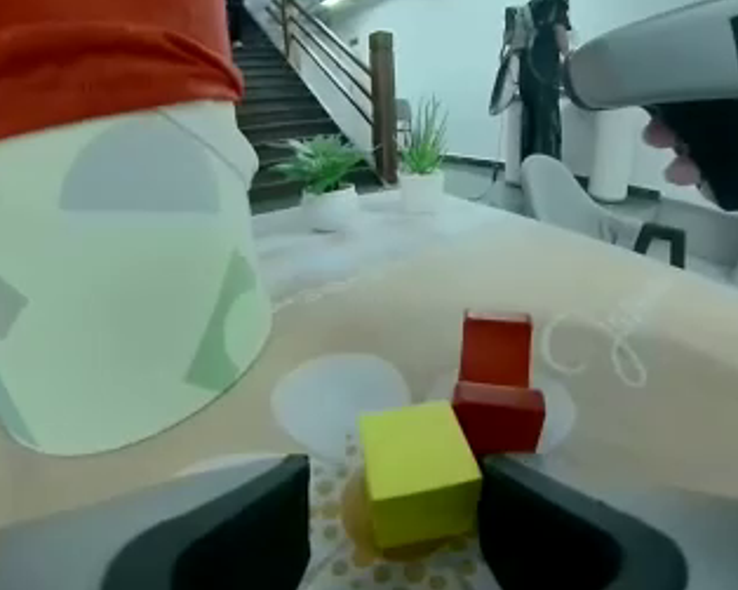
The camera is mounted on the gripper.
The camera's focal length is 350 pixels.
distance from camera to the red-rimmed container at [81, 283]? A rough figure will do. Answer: Roughly 0.10 m
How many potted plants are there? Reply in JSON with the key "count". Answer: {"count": 2}
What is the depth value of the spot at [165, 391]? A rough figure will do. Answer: Roughly 0.14 m
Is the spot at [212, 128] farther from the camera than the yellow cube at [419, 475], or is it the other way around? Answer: The spot at [212, 128]
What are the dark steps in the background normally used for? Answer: Walking between floors
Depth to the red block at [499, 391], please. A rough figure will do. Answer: Roughly 0.11 m
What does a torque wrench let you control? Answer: How tightly a bolt is turned
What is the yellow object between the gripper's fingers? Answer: It is a yellow cube-shaped block.
